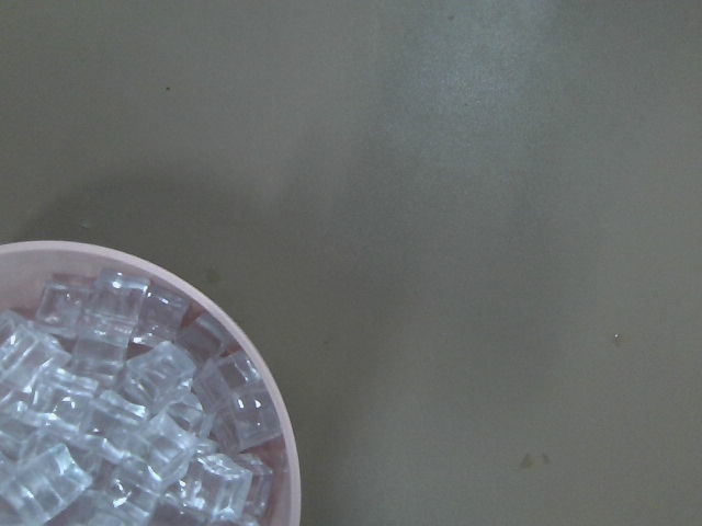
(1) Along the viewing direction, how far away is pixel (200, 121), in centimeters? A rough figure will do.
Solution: 30cm.
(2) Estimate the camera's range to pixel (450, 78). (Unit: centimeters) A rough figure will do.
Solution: 30cm.
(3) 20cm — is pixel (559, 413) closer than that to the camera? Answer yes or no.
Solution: No.
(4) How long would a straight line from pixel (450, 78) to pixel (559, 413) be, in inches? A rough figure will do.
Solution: 8in.
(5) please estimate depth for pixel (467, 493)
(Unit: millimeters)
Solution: 289mm.
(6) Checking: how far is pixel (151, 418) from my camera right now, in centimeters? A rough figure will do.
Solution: 23cm.
